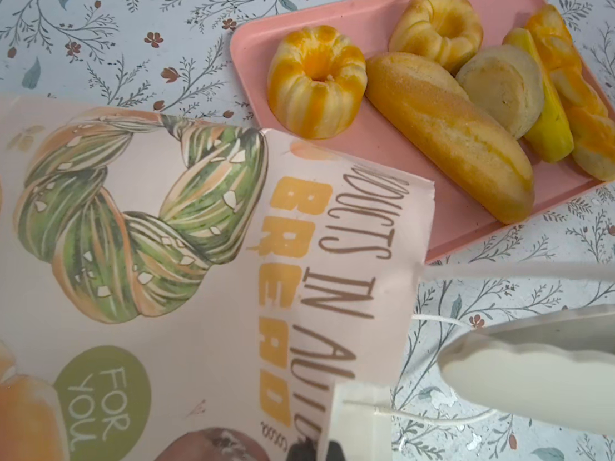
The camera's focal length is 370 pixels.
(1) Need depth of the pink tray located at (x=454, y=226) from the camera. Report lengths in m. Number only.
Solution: 0.353
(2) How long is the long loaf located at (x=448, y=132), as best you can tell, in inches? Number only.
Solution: 7.6
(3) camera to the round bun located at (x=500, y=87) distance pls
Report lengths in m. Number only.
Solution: 0.331
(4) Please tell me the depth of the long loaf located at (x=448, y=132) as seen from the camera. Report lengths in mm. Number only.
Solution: 327
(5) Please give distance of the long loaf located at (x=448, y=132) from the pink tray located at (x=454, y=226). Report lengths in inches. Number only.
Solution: 3.2
